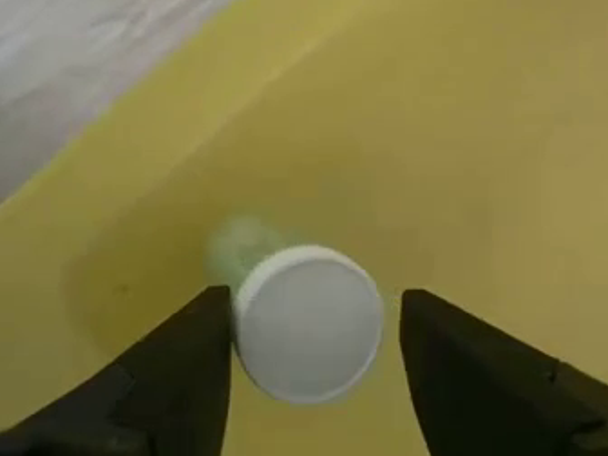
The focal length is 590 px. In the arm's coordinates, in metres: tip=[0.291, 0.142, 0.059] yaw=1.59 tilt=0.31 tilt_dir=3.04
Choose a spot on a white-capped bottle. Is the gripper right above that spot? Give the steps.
White-capped bottle: pixel (304, 323)
Going straight down, the gripper lands at: (320, 312)
Offset right in the image ≈ -0.004 m
Offset up in the image ≈ 0.000 m
Image right, in the arm's axes = (cos(yaw), sin(yaw)) = (cos(1.59), sin(1.59)) = (-0.019, 1.000)
Image up, in the arm's axes = (-sin(yaw), cos(yaw)) = (-1.000, -0.019)
Move = offset right · image right + offset up · image up = -0.004 · (-0.019, 1.000) + 0.000 · (-1.000, -0.019) = (0.000, -0.004) m
Target = tip + move = (0.291, 0.142) + (0.000, -0.004) = (0.291, 0.138) m
Distance to move = √(0.000² + (-0.004)²) = 0.004 m
Lined up (within 0.02 m)? 0.004 < 0.02, so yes
